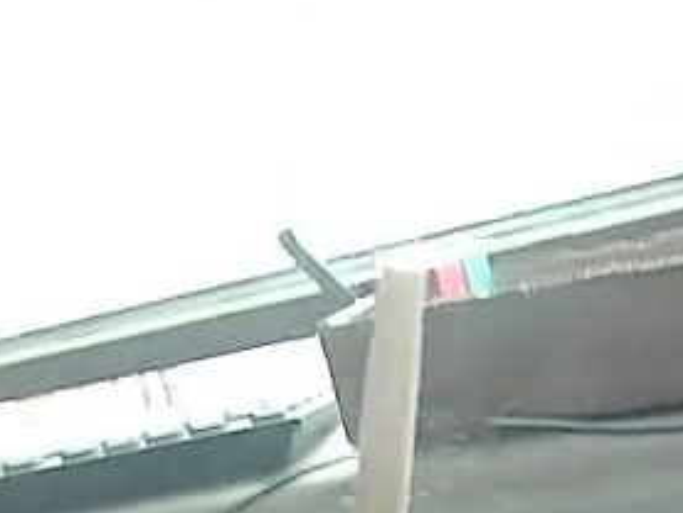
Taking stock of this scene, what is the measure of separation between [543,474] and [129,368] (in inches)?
20.67

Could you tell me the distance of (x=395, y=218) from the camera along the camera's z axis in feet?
2.659

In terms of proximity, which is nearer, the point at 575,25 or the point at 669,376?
the point at 669,376

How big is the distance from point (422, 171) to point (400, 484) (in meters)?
0.664

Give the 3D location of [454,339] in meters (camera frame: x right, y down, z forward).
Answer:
(0.041, 0.030, 0.402)

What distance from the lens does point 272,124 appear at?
2.601 ft

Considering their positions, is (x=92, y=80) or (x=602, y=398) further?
(x=92, y=80)

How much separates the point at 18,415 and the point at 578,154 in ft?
1.631

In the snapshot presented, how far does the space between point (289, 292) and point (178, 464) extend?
1.162ft

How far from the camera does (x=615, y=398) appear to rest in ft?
1.267

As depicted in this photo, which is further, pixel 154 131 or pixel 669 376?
pixel 154 131

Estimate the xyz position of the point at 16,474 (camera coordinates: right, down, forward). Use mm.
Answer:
(-141, 95, 493)

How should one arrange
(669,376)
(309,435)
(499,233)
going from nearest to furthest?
(669,376) < (309,435) < (499,233)

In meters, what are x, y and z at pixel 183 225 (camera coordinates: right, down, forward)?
(-0.118, -0.023, 0.855)

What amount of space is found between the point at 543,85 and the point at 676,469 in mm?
388

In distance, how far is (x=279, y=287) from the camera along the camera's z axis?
0.825m

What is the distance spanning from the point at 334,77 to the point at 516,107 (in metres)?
0.124

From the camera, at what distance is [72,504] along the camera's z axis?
48.9 cm

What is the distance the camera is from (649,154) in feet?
2.431

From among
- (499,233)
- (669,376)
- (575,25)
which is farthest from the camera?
(499,233)

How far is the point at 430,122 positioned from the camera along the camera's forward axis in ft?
2.507

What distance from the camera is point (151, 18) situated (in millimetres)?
770

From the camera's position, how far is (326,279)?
2.479 ft
